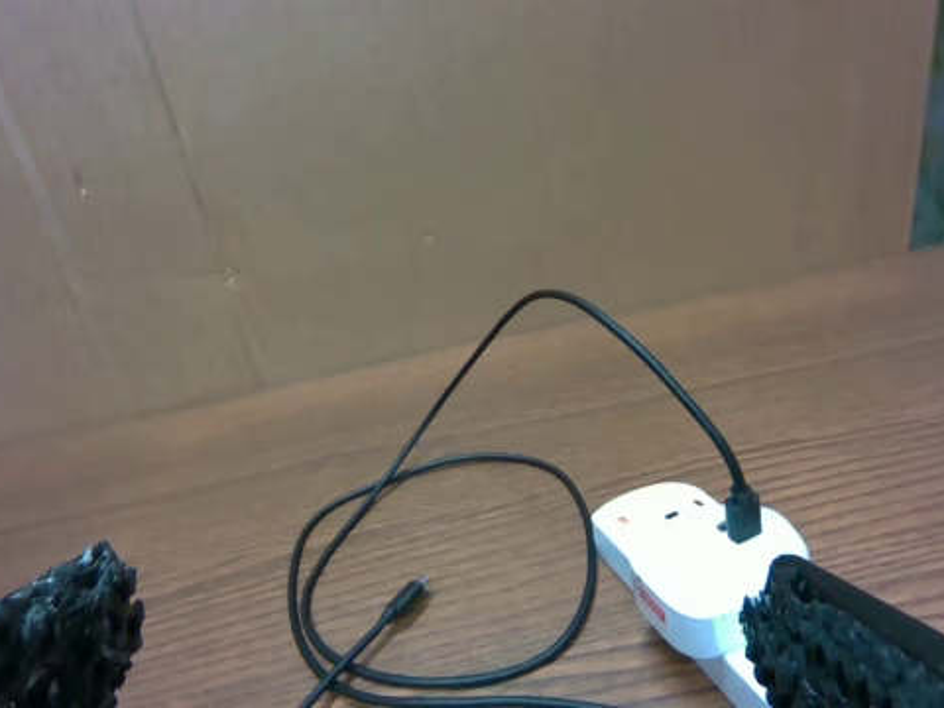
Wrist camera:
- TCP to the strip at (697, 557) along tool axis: 13 cm.
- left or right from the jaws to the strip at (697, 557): Right.
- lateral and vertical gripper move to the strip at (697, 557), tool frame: Right: 10 cm, down: 12 cm.
